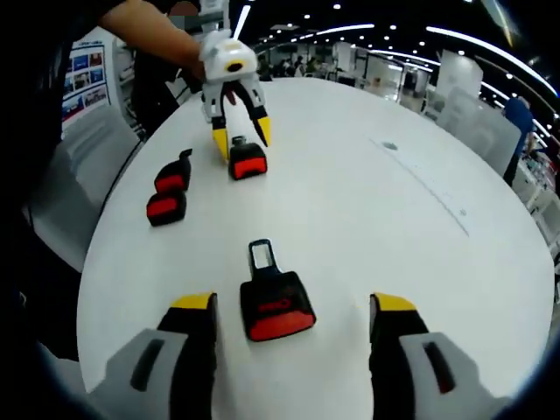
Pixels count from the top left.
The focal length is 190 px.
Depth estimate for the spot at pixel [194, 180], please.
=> Roughly 0.257 meters.
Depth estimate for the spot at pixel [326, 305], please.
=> Roughly 0.137 meters.
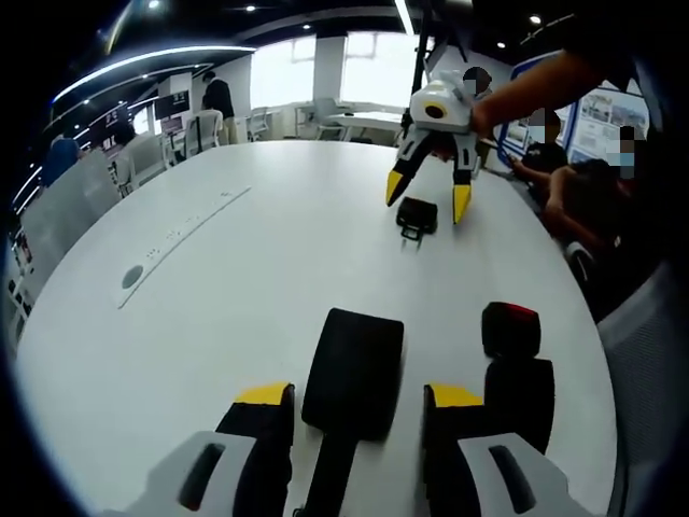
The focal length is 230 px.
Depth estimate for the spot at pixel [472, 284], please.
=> Roughly 0.209 meters.
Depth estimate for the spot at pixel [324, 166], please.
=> Roughly 0.447 meters.
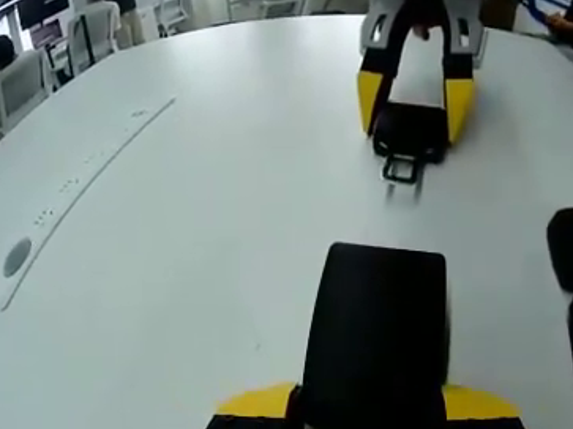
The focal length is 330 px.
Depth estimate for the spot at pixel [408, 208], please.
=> Roughly 0.185 meters.
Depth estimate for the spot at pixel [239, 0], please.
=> Roughly 3.825 meters.
